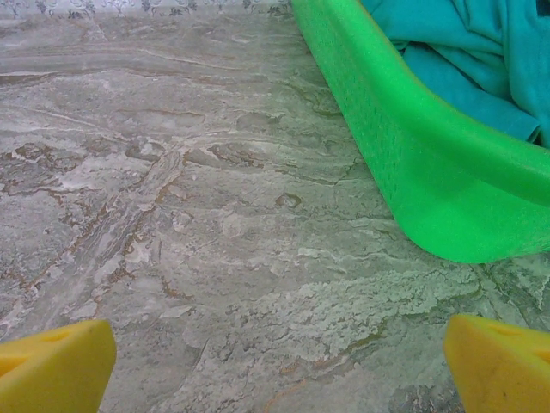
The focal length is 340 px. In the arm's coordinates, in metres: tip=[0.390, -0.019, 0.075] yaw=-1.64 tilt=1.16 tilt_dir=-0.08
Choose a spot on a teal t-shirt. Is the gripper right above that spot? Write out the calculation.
Teal t-shirt: at (464, 43)
Spot straight below the gripper: (278, 385)
Offset right in the image ≈ 0.124 m
Offset up in the image ≈ 0.184 m
Image right, in the arm's axes = (cos(yaw), sin(yaw)) = (cos(-1.64), sin(-1.64)) = (-0.069, -0.998)
Image up, in the arm's axes = (-sin(yaw), cos(yaw)) = (0.998, -0.069)
Move = offset right × image right + offset up × image up = 0.124 × (-0.069, -0.998) + 0.184 × (0.998, -0.069) = (0.175, -0.136) m
New position = tip + move = (0.390, -0.019) + (0.175, -0.136) = (0.565, -0.155) m
Length of the move = √(0.175² + (-0.136)²) = 0.222 m
Lined up (within 0.02 m)? 0.222 ≥ 0.02, so no
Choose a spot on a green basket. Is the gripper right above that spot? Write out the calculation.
Green basket: at (404, 147)
Spot straight below the gripper: (278, 385)
Offset right in the image ≈ 0.050 m
Offset up in the image ≈ 0.066 m
Image right, in the arm's axes = (cos(yaw), sin(yaw)) = (cos(-1.64), sin(-1.64)) = (-0.069, -0.998)
Image up, in the arm's axes = (-sin(yaw), cos(yaw)) = (0.998, -0.069)
Move = offset right × image right + offset up × image up = 0.050 × (-0.069, -0.998) + 0.066 × (0.998, -0.069) = (0.062, -0.054) m
New position = tip + move = (0.390, -0.019) + (0.062, -0.054) = (0.452, -0.073) m
Length of the move = √(0.062² + (-0.054)²) = 0.082 m
Lined up (within 0.02 m)? 0.082 ≥ 0.02, so no
